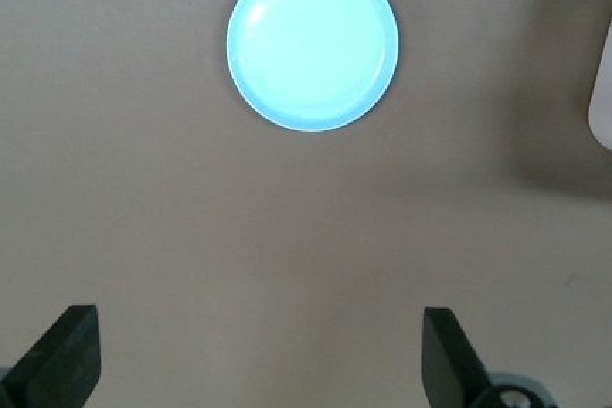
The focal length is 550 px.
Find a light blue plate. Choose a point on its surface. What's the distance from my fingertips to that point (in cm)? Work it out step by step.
Where the fingertips would meet: pixel (260, 338), depth ≈ 16.4 cm
Light blue plate: pixel (310, 29), depth ≈ 60.0 cm
Ahead = object depth - fingertip depth = 60.0 - 16.4 = 43.6 cm
Right of the fingertips ≈ 2.8 cm
Down from the fingertips ≈ -17.3 cm
Straight-line distance = √(ahead² + right² + down²) = √(43.6² + 2.8² + (-17.3)²) = 47.0 cm
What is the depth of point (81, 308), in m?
0.149
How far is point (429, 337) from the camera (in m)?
0.140
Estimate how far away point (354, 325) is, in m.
0.668
